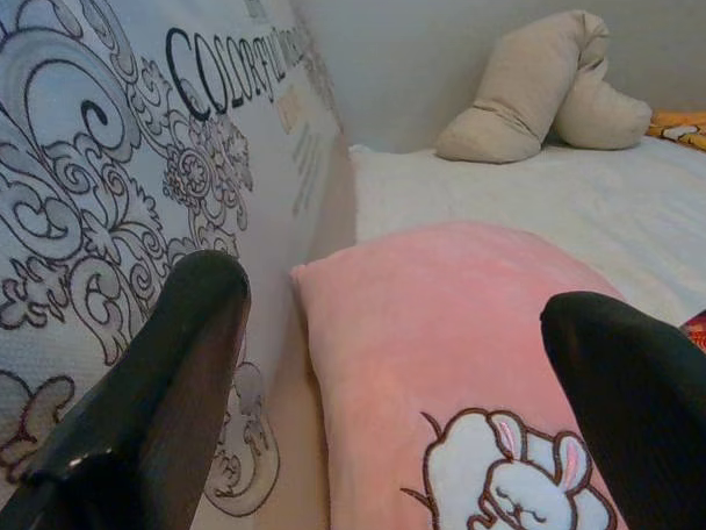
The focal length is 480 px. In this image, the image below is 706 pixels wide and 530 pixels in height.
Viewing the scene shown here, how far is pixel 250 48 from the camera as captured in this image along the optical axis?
485mm

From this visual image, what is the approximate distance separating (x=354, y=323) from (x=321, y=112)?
65.4cm

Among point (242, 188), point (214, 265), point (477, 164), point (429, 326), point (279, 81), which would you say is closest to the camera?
point (214, 265)

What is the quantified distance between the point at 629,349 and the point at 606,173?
95.3cm

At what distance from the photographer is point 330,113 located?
3.241 feet

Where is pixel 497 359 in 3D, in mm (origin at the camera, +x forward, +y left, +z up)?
(240, -74, -48)

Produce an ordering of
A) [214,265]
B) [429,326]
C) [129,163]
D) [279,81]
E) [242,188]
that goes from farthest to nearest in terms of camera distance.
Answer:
[279,81] > [242,188] > [429,326] > [129,163] > [214,265]

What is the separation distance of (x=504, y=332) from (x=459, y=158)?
0.847m

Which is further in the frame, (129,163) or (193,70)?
(193,70)

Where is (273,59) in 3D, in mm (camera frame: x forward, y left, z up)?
(582, 99, 253)

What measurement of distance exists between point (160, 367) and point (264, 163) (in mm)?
380

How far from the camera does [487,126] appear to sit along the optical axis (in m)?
1.016

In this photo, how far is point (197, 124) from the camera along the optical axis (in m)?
0.293

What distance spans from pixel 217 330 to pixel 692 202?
0.899 metres

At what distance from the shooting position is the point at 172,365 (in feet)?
0.218

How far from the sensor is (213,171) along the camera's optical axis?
11.77 inches

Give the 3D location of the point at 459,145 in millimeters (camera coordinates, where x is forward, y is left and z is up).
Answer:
(1034, -232, 261)

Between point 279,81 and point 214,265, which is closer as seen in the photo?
point 214,265

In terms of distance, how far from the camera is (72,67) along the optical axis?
184 millimetres

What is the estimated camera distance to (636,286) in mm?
551

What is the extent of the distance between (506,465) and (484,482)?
0.48 inches

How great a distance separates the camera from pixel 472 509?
19.2cm
